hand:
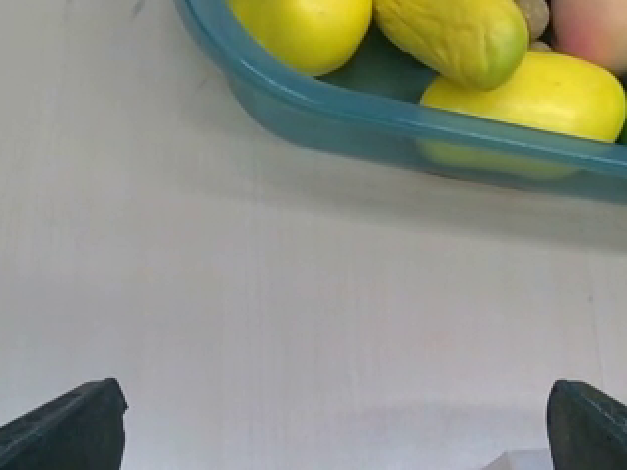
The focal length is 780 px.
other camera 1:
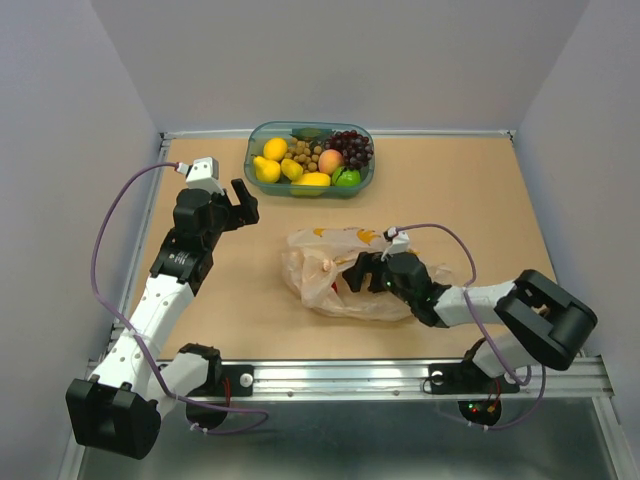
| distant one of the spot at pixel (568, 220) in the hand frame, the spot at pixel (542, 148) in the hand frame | the spot at pixel (568, 220) in the hand frame |
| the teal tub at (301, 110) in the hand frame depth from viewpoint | 33.5 cm |
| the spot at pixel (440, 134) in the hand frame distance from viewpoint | 34.6 cm |
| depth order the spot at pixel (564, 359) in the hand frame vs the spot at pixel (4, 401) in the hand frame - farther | the spot at pixel (564, 359) in the hand frame |
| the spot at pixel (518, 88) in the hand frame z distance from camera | 38.3 cm |
